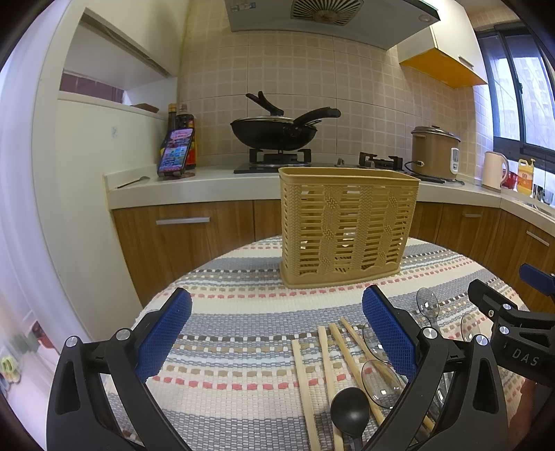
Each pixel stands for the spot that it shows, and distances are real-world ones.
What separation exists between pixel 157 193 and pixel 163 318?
1.468 feet

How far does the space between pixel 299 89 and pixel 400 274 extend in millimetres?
964

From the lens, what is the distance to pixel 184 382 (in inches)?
5.48

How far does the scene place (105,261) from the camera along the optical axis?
41.4 cm

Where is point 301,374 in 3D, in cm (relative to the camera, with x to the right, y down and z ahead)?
(2.1, 12.5, 15.4)

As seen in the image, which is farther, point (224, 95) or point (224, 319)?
point (224, 95)

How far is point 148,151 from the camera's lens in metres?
0.640

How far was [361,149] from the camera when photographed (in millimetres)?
1009

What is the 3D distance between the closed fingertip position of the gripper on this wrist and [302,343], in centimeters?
9.8

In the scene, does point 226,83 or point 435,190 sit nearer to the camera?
point 435,190

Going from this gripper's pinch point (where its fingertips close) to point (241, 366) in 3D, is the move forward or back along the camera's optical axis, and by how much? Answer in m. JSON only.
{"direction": "forward", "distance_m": 0.032}

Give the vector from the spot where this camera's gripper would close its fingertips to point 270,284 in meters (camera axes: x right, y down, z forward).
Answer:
(-0.008, 0.038, 0.146)

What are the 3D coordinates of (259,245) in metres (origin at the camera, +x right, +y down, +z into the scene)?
(-0.031, 0.027, 0.380)

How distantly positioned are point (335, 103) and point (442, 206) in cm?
72.1

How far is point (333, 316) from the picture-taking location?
8.65 inches

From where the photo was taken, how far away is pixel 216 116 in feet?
2.937

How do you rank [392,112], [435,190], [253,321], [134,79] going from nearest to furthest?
[253,321]
[435,190]
[134,79]
[392,112]

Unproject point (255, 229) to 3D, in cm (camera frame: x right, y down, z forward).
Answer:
(-5.2, 0.0, 50.7)

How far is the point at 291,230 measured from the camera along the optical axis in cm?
23.9

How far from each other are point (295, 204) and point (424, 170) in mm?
906

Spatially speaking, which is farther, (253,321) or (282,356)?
(253,321)

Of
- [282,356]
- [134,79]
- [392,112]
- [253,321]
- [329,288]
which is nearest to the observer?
[282,356]

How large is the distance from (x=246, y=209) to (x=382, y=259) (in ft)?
1.038

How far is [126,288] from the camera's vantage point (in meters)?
0.501

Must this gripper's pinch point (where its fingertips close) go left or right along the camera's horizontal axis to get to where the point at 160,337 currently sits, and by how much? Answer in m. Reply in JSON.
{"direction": "left", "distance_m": 0.048}

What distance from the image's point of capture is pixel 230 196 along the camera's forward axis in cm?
45.8

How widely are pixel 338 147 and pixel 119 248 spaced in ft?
3.374
